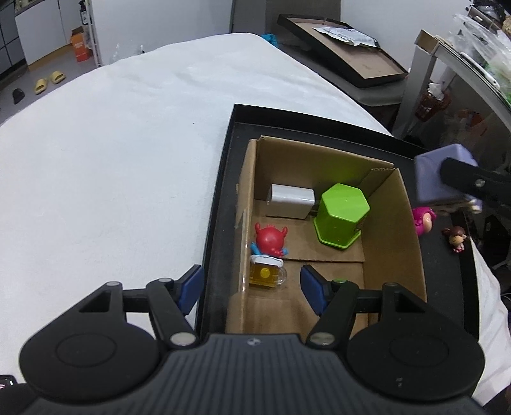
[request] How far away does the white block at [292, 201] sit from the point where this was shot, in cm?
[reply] 24.2 centimetres
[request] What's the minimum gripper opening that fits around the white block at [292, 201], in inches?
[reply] 2.0 inches
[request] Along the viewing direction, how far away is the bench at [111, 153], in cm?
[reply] 29.8 centimetres
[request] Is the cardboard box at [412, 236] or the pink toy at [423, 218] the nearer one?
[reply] the cardboard box
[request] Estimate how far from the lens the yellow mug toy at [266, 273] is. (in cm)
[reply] 21.5 centimetres
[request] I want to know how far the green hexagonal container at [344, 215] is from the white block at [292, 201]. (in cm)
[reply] 5.5 centimetres
